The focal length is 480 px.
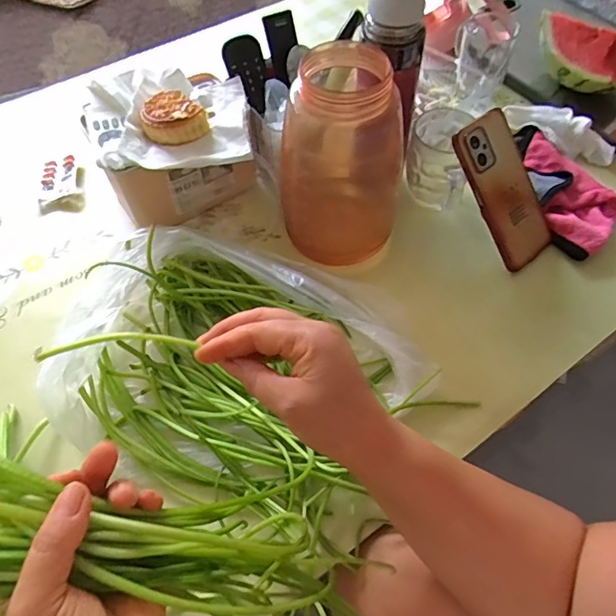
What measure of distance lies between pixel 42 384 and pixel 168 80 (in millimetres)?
366

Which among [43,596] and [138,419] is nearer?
[43,596]

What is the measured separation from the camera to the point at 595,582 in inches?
11.14

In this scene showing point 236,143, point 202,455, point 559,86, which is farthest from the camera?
point 559,86

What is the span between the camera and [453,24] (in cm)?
71.3

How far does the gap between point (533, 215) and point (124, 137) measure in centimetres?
43.8

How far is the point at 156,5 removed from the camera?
1149mm

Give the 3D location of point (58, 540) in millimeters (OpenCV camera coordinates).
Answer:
(-123, 115, 235)

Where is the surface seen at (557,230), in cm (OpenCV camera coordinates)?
(28.8, -8.9, 54.8)

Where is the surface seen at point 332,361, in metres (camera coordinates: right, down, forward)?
(0.015, 0.033, 0.286)

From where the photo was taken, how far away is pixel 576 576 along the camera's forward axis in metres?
0.302

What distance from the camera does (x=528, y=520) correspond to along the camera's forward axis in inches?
12.61

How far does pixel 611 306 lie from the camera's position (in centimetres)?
53.6

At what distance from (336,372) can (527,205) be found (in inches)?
14.23

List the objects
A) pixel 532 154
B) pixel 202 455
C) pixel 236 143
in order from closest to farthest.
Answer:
pixel 202 455 → pixel 236 143 → pixel 532 154

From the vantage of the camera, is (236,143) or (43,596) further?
(236,143)

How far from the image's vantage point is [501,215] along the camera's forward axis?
0.513 m

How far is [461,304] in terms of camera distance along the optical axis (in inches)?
20.20

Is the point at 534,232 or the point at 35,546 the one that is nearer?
the point at 35,546

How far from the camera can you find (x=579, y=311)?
0.526 meters

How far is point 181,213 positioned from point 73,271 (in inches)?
5.43

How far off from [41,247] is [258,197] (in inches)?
10.27

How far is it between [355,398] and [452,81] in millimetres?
589
